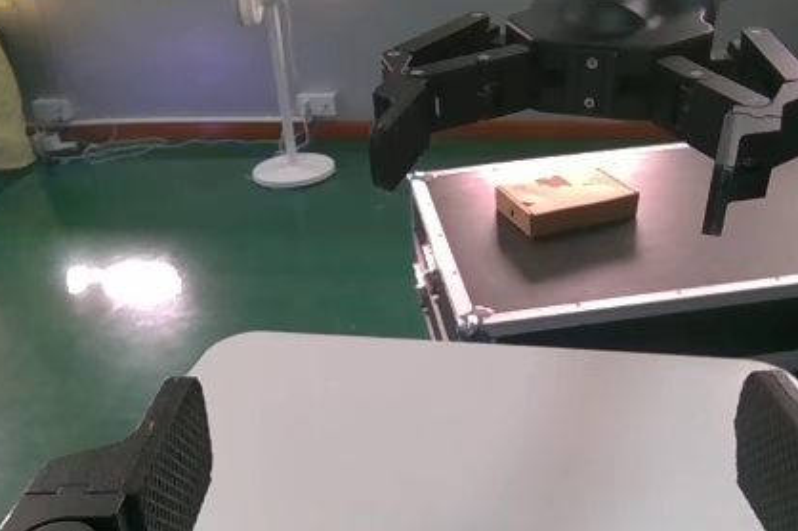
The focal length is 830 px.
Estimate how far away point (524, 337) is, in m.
1.408
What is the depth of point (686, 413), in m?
0.728
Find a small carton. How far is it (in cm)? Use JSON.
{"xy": [567, 201], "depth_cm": 166.4}
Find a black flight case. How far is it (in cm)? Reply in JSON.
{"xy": [791, 233], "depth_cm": 165.4}
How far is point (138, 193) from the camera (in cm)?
329.7
